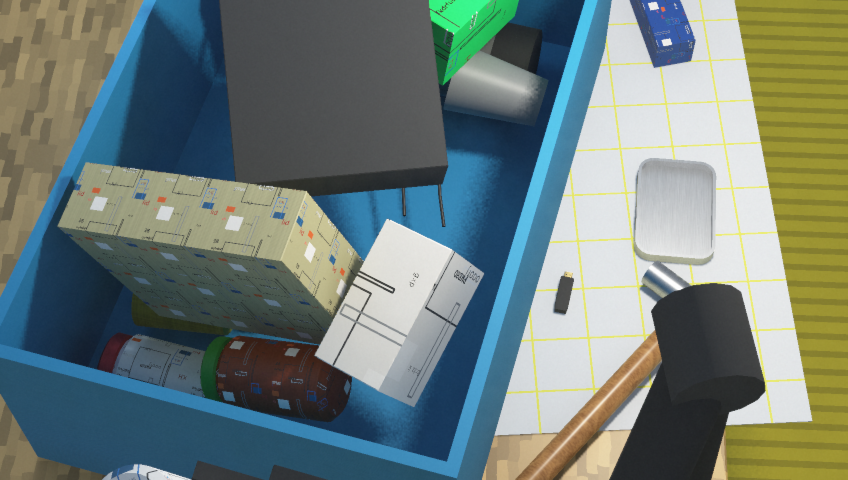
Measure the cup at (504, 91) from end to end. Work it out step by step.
Physical size ≈ 8.9 cm
Edges: (452, 77), (541, 102)
Size in pixels = √((541 - 452)² + (102 - 77)²) = 92 px
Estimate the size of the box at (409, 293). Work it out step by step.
Physical size ≈ 12.6 cm
Edges: (363, 382), (436, 243)
Size in pixels = √((436 - 363)² + (382 - 243)²) = 157 px
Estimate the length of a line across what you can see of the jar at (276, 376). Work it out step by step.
Physical size ≈ 13.0 cm
Edges: (201, 366), (350, 387)
Size in pixels = √((350 - 201)² + (387 - 366)²) = 150 px
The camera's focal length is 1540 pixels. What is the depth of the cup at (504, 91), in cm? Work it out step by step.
Distance from the camera = focal length · physical size / size in pixels = 1540 · 8.9 / 92 = 149.0 cm
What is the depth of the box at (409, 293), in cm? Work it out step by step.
Distance from the camera = focal length · physical size / size in pixels = 1540 · 12.6 / 157 = 123.6 cm
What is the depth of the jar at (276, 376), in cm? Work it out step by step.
Distance from the camera = focal length · physical size / size in pixels = 1540 · 13.0 / 150 = 133.5 cm
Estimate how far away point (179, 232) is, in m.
1.230
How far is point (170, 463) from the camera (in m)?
1.330
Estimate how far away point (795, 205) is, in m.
2.635
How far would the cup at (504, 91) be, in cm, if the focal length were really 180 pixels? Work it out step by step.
Distance from the camera = focal length · physical size / size in pixels = 180 · 8.9 / 92 = 17.4 cm
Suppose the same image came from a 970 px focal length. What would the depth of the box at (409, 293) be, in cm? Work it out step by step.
Distance from the camera = focal length · physical size / size in pixels = 970 · 12.6 / 157 = 77.8 cm
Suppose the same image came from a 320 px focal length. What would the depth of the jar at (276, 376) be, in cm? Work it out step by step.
Distance from the camera = focal length · physical size / size in pixels = 320 · 13.0 / 150 = 27.7 cm
